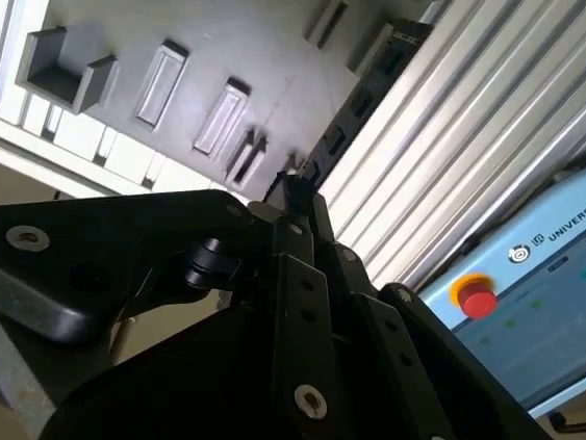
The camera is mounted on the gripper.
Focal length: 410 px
The spot at pixel (21, 9) and the spot at pixel (457, 288): distance?
1. 71.4 cm
2. 20.4 cm
3. 133.5 cm
4. 38.2 cm

4

Looking at this photo, would you say the spot at pixel (221, 62) is nearer to the camera than the spot at pixel (457, 288)?
1. No
2. Yes

2

From where this photo was taken, how far away is the spot at pixel (397, 201)?
1. 48.4 cm
2. 34.6 cm
3. 67.8 cm
4. 95.0 cm

2

Tell me the distance between the camera and the spot at pixel (483, 357).
1. 76.3 cm
2. 145.5 cm
3. 40.0 cm
4. 21.0 cm

3

Pick the nearer of the spot at pixel (21, 9) and the spot at pixel (297, 232).
1. the spot at pixel (297, 232)
2. the spot at pixel (21, 9)

1

Could you estimate how far the spot at pixel (202, 5) is from the camera?
1. 26.0 cm
2. 15.1 cm

1

Roughly how far is the spot at pixel (397, 201) from the spot at pixel (483, 357) in the actual scene?
1. 39.3 cm
2. 27.1 cm
3. 18.7 cm

3

